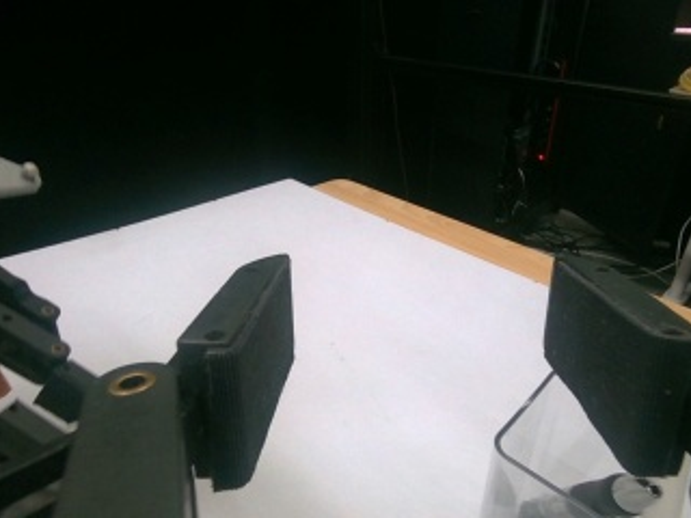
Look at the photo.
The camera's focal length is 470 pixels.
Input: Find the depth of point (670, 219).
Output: ~1709 mm
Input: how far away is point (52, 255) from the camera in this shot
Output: ~493 mm
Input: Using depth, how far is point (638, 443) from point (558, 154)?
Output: ~2216 mm
